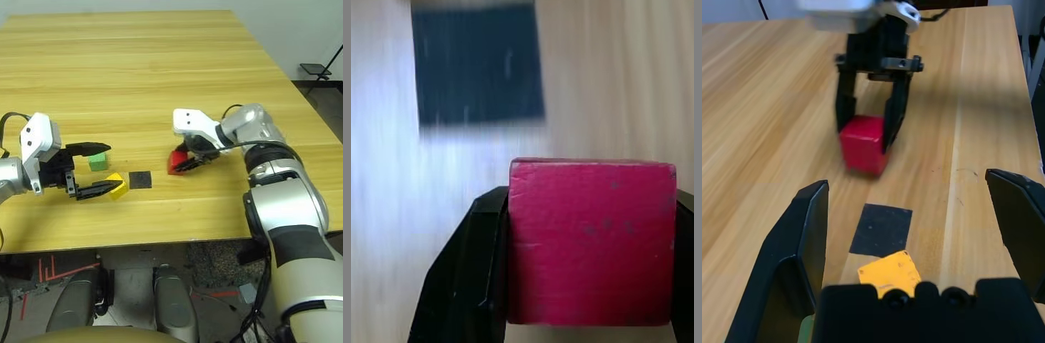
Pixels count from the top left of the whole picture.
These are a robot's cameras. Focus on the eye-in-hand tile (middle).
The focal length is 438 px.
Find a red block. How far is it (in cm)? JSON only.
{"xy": [592, 240], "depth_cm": 11.1}
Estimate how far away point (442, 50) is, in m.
0.17
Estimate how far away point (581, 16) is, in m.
0.17
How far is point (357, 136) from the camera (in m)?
0.16
